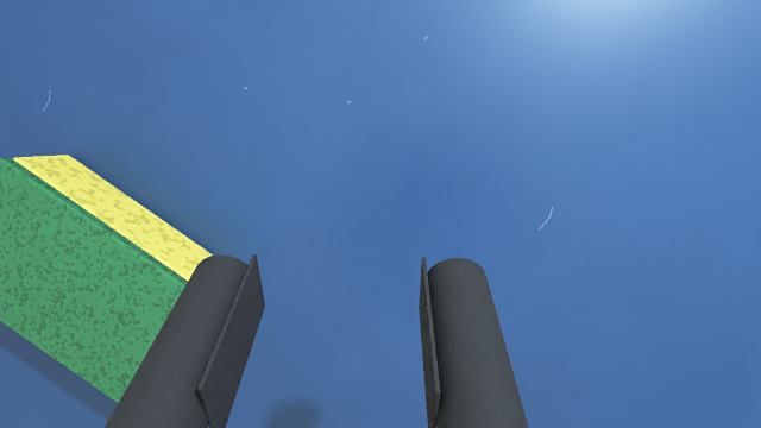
Prompt: Is the gripper to the left of the sponge in the image? (yes/no)
Response: no

Prompt: What planar move lines the claw up with pixel (494, 21), no forward motion (millimetres)?
Response: right: 53 mm; up: 35 mm

Prompt: You're looking through the wrist camera. How would you move to aim straight at pixel (44, 71) (millimetres)?
Response: left: 152 mm; up: 10 mm

